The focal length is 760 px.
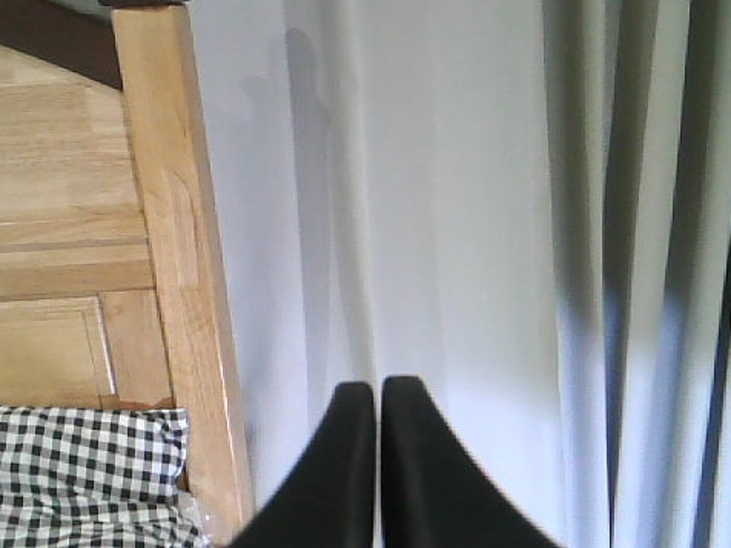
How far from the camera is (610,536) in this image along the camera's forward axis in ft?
3.850

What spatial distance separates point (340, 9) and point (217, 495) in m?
0.562

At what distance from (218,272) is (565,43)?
0.506 m

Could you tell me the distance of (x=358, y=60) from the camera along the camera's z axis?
2.800 ft

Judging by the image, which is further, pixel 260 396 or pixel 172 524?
pixel 260 396

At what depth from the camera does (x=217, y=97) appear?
36.06 inches

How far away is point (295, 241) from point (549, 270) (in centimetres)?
31.6

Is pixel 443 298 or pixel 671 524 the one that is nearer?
pixel 443 298

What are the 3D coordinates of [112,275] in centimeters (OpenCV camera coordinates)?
(-27.6, 0.2, 84.2)

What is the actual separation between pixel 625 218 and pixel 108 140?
2.178 feet

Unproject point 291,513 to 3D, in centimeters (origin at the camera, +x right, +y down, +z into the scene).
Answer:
(-0.8, 2.5, 8.2)

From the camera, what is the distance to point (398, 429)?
0.101 m

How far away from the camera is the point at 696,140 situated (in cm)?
100.8

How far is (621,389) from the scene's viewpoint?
3.604 feet

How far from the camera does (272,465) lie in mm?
1061

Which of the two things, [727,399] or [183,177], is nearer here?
[183,177]

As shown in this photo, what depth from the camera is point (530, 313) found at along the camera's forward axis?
0.943 metres

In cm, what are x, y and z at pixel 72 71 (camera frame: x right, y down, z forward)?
(-29.3, -20.4, 76.8)

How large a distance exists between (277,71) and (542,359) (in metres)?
0.481

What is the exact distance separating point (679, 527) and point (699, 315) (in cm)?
34.8

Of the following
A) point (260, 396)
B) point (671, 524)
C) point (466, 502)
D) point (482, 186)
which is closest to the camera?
point (466, 502)

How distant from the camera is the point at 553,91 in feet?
3.028

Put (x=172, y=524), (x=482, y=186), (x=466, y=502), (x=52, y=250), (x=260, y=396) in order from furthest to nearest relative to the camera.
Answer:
1. (x=260, y=396)
2. (x=482, y=186)
3. (x=52, y=250)
4. (x=172, y=524)
5. (x=466, y=502)
